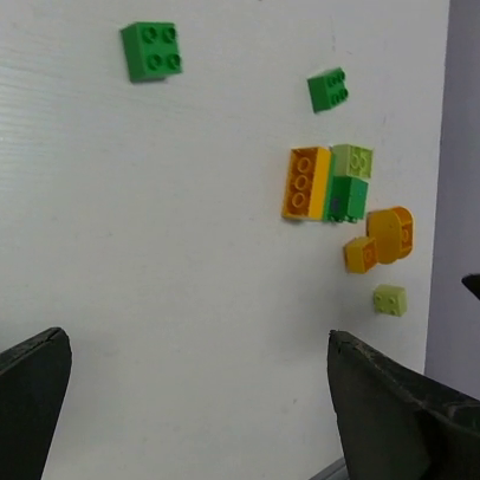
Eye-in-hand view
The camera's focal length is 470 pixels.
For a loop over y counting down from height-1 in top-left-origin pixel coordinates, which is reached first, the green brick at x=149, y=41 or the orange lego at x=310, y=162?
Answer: The orange lego
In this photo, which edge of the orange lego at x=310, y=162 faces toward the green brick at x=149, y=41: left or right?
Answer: Left
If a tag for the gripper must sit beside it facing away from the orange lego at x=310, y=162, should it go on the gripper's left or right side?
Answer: Left
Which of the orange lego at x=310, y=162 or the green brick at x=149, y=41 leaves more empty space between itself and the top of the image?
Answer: The orange lego
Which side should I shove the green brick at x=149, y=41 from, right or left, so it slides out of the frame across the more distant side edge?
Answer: Left
